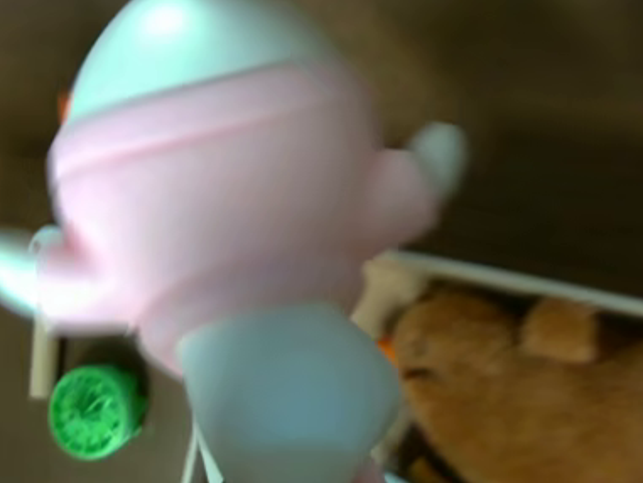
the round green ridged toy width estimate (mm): 53
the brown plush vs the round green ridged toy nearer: brown plush
